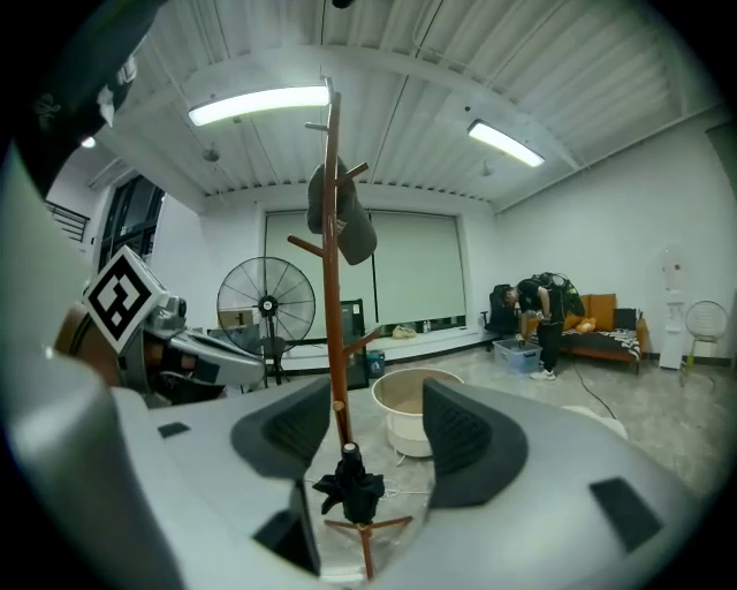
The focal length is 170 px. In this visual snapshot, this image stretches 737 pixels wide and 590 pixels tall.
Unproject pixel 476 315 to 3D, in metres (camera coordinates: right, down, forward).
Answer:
(1.906, 0.413, 2.949)

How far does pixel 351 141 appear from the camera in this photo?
5.517ft

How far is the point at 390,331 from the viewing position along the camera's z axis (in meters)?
2.929

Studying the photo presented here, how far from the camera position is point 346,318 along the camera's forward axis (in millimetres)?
1934

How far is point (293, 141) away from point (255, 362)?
246.2 centimetres

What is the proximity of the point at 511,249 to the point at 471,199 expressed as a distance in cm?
131.0

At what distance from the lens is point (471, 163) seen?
201.3 cm

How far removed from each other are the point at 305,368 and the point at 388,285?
1.836 meters

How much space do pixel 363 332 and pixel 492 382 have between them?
163.4cm

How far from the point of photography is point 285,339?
1383mm

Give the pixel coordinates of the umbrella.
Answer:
(352,490)

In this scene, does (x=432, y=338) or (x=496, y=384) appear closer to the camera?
(x=496, y=384)

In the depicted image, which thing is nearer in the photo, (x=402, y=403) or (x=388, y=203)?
(x=402, y=403)

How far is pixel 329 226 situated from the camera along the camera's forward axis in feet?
1.150

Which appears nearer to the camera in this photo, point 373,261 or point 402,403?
point 402,403

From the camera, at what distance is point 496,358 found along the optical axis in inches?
83.71

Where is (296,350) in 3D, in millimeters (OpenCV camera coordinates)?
(-1146, 858, 2376)

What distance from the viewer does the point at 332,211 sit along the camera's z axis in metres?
0.353
